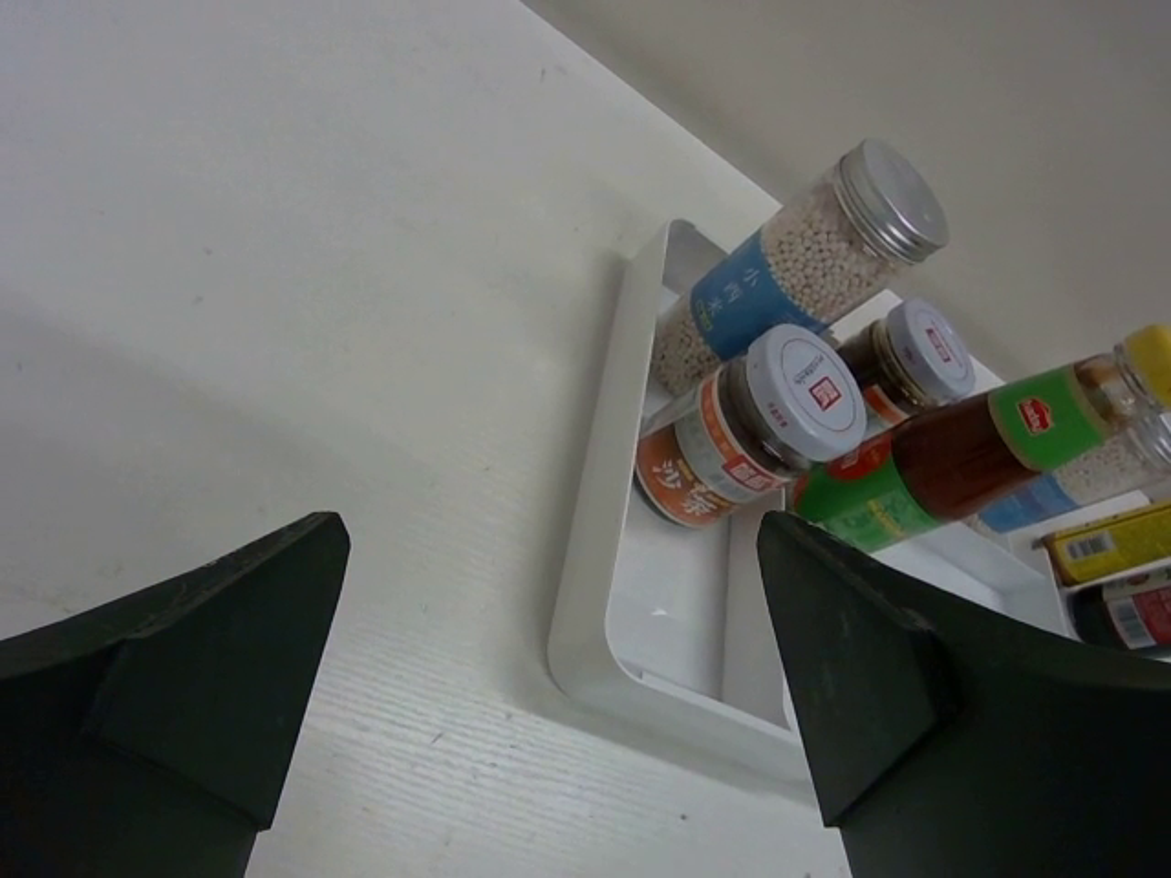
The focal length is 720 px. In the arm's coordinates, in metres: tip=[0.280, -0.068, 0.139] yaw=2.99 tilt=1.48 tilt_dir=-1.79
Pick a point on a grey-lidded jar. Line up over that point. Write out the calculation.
Grey-lidded jar: pixel (868, 220)
Spot straight below the gripper: (344, 674)
Error right in the picture ≈ 0.138 m
Error up in the picture ≈ 0.171 m
Picture right, in the arm's axes = (cos(yaw), sin(yaw)) = (cos(2.99), sin(2.99)) = (-0.989, 0.151)
Picture up, in the arm's axes = (-sin(yaw), cos(yaw)) = (-0.151, -0.989)
Move = error right * picture right + error up * picture up = 0.138 * (-0.989, 0.151) + 0.171 * (-0.151, -0.989) = (-0.162, -0.148) m
Target = tip + move = (0.280, -0.068) + (-0.162, -0.148) = (0.118, -0.216) m
Distance to move = sqrt((-0.162)^2 + (-0.148)^2) = 0.219 m
Lined up before the move (within 0.02 m)? 0.219 >= 0.02, so no
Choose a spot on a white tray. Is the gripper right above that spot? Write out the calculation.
White tray: pixel (635, 641)
Spot straight below the gripper: (344, 674)
Error right in the picture ≈ 0.121 m
Error up in the picture ≈ 0.033 m
Picture right, in the arm's axes = (cos(yaw), sin(yaw)) = (cos(2.99), sin(2.99)) = (-0.989, 0.151)
Picture up, in the arm's axes = (-sin(yaw), cos(yaw)) = (-0.151, -0.989)
Move = error right * picture right + error up * picture up = 0.121 * (-0.989, 0.151) + 0.033 * (-0.151, -0.989) = (-0.125, -0.014) m
Target = tip + move = (0.280, -0.068) + (-0.125, -0.014) = (0.155, -0.082) m
Distance to move = sqrt((-0.125)^2 + (-0.014)^2) = 0.126 m
Lined up (within 0.02 m)? 0.126 >= 0.02, so no
